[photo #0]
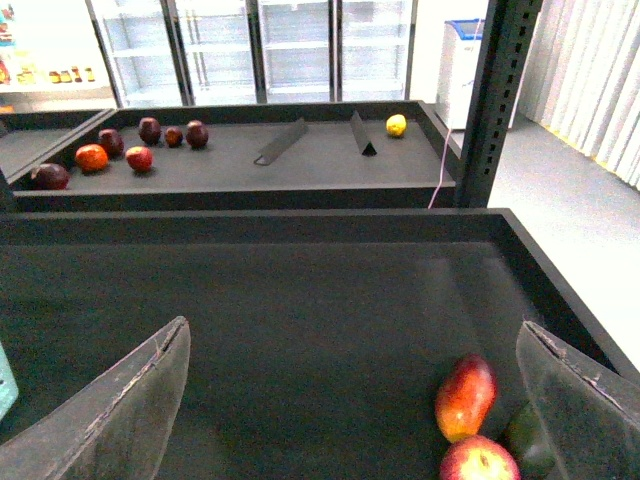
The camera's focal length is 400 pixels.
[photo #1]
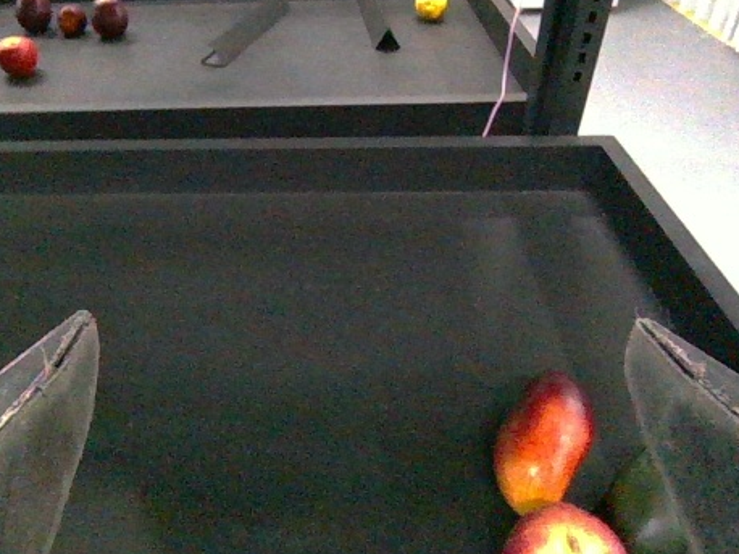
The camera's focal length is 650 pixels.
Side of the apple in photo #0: right.
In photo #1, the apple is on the right.
